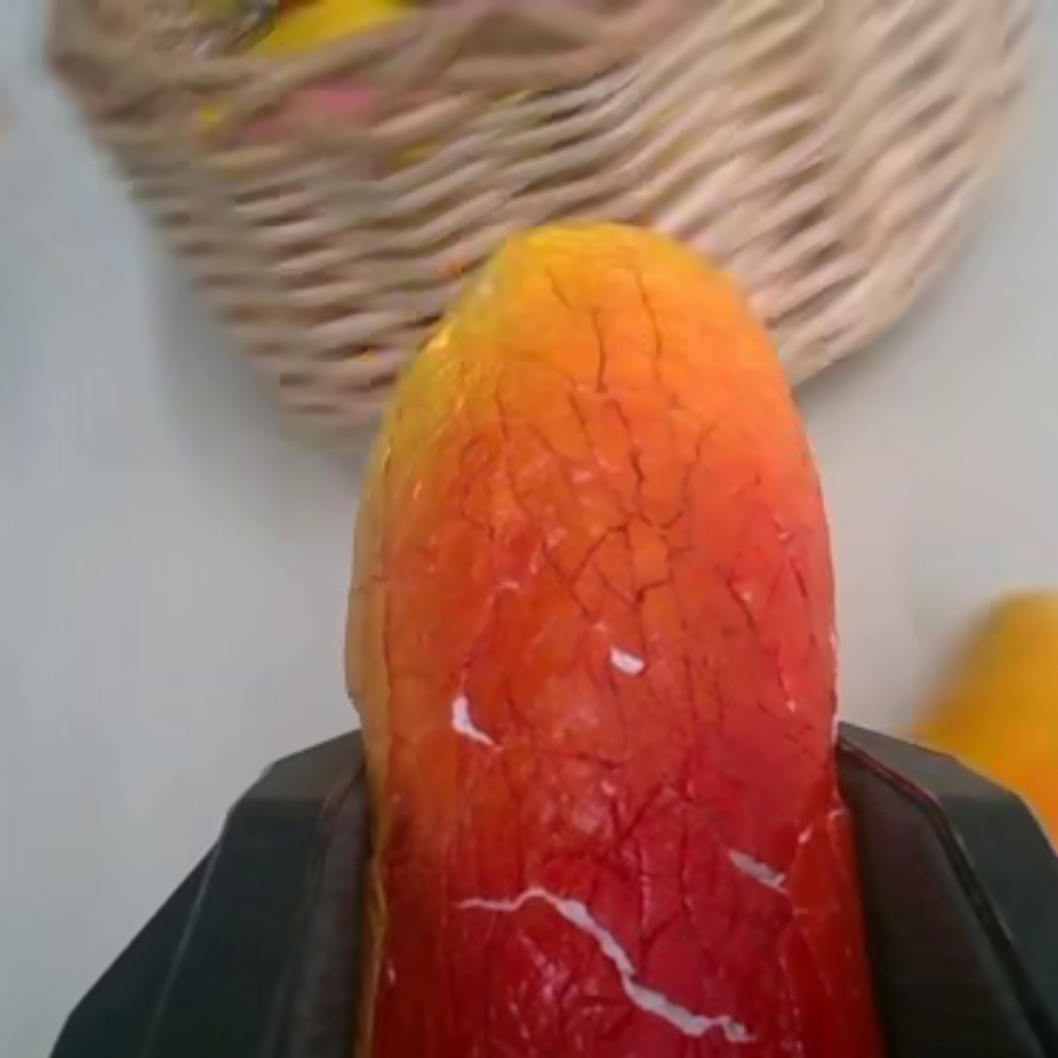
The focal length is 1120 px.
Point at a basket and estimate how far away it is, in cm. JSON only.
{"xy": [807, 140], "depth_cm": 19.0}
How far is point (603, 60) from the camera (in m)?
0.166
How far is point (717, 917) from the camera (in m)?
0.068
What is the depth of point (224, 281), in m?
0.218
